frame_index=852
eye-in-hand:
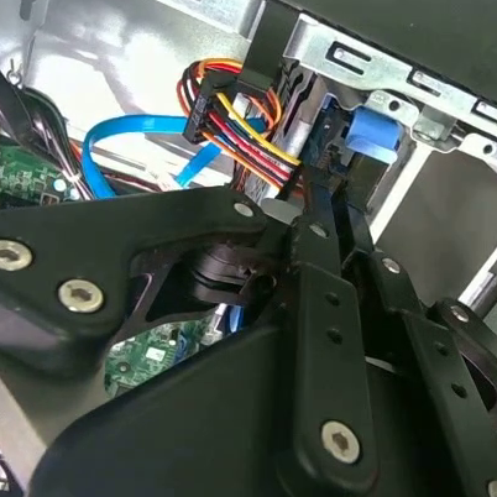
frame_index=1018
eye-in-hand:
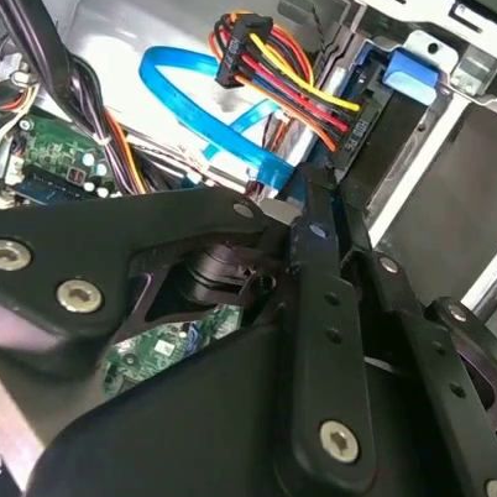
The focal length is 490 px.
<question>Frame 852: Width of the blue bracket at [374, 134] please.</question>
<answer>around 1.6 centimeters</answer>
